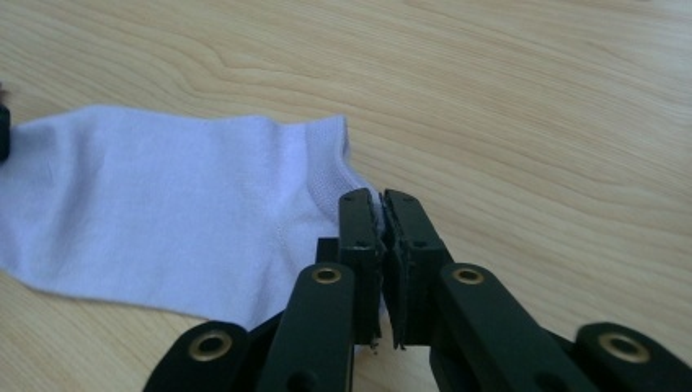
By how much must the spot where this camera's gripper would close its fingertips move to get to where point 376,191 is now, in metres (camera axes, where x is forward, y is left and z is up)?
(0.005, -0.001, 0.008)

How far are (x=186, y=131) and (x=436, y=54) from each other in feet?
0.480

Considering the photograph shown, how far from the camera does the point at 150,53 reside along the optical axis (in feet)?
0.756

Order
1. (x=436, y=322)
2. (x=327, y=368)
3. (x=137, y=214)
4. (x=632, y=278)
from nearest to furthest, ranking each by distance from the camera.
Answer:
(x=327, y=368)
(x=436, y=322)
(x=632, y=278)
(x=137, y=214)

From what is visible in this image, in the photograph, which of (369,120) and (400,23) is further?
(400,23)

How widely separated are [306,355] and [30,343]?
0.486 ft

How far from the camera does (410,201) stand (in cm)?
9.8

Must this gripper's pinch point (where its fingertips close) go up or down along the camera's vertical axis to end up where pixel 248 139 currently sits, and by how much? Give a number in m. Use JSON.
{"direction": "up", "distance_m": 0.033}

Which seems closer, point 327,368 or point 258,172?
point 327,368

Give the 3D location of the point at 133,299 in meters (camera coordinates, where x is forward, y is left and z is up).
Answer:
(0.131, 0.079, -0.039)

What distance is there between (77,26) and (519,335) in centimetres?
33.0

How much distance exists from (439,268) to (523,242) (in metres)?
0.086

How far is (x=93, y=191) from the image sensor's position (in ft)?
0.535

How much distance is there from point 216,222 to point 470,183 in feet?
0.367

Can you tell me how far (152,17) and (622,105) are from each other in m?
0.300

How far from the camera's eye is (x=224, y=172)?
16.5cm

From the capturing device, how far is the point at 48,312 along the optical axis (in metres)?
0.141

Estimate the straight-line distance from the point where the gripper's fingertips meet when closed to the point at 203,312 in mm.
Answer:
66

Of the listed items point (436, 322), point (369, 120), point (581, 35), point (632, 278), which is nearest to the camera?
point (436, 322)

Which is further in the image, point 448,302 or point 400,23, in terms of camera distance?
point 400,23

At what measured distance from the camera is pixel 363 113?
0.612 ft

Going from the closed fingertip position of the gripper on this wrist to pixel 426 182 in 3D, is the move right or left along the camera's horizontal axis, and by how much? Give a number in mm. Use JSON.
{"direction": "right", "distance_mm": 28}

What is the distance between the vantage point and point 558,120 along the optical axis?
17.5 centimetres

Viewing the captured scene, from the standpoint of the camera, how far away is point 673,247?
5.38 inches

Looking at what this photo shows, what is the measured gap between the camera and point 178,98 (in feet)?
0.671

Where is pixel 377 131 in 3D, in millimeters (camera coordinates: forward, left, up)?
(180, -16, 32)

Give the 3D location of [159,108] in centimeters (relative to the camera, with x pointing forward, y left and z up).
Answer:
(20.1, 10.6, 5.0)
